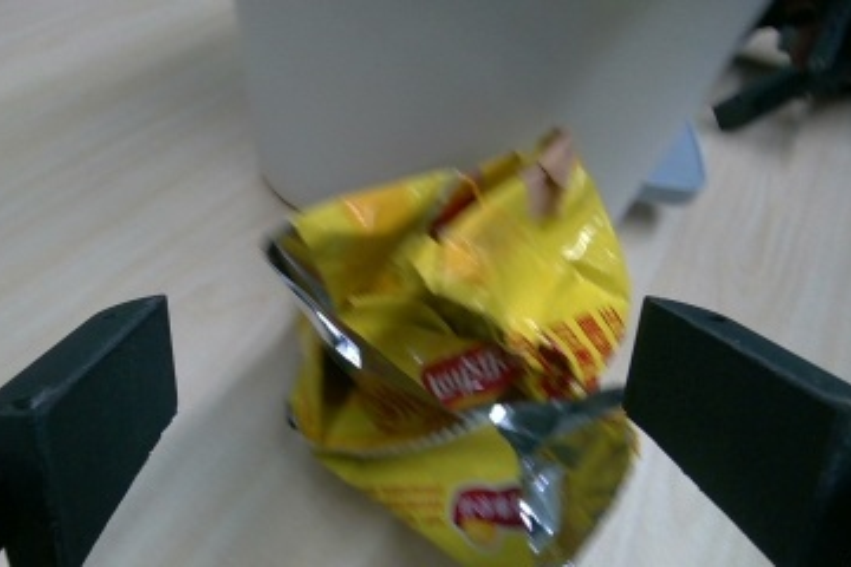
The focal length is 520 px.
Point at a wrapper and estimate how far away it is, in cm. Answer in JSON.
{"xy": [452, 268], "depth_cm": 12.1}
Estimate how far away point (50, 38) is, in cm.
34.2
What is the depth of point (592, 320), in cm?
14.0
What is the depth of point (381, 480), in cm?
13.5
